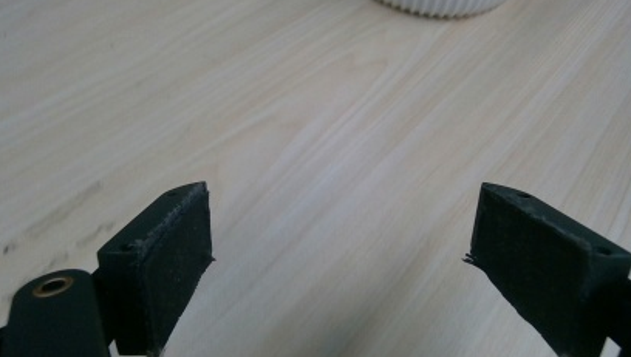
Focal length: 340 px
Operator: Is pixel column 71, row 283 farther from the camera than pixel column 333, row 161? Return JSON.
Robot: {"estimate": false}
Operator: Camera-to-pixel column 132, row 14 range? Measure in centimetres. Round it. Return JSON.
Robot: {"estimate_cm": 27}
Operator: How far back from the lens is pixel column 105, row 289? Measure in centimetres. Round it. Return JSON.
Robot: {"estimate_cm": 6}
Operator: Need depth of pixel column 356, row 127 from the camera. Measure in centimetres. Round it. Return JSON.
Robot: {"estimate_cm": 20}
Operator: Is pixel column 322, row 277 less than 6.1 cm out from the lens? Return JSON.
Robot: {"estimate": false}
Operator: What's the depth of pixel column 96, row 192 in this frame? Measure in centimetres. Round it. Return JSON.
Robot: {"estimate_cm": 18}
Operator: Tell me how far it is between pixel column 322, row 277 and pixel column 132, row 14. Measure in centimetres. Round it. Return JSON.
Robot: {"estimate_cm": 26}
